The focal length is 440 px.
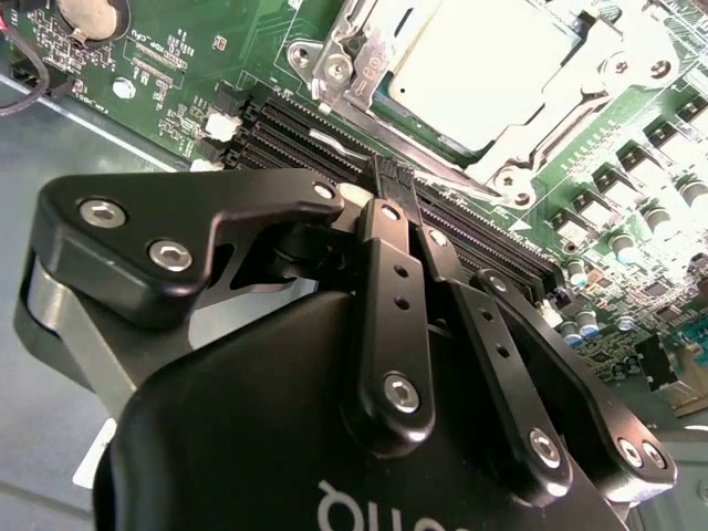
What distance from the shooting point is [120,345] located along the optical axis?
2.70 inches

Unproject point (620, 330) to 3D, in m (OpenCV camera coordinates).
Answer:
(0.127, 0.031, 0.205)

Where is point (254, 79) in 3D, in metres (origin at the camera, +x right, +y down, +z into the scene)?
(-0.034, -0.065, 0.153)

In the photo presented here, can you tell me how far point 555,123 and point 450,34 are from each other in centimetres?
4.5

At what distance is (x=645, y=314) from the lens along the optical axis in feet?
0.643

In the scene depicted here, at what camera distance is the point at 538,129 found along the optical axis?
0.143 metres

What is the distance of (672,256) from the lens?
0.570 feet

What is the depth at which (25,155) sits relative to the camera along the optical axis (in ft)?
0.481

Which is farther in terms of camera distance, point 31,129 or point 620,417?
point 31,129

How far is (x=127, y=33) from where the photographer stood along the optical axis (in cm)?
15.0

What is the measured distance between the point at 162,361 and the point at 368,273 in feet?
0.147

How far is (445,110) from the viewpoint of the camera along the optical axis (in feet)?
0.465

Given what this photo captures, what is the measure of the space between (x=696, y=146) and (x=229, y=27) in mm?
156

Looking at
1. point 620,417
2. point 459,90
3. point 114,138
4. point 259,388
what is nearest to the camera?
point 259,388

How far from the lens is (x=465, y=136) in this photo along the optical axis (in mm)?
147

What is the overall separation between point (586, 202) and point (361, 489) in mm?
141

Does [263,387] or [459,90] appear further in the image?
[459,90]

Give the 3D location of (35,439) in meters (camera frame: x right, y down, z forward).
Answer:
(-0.075, 0.042, 0.102)

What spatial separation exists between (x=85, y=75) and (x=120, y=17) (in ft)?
0.108

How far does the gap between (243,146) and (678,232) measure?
0.550 ft

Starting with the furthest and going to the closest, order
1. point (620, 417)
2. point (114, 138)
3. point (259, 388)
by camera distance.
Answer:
point (114, 138) → point (620, 417) → point (259, 388)

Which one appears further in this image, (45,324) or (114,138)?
(114,138)

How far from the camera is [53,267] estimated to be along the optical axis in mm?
71
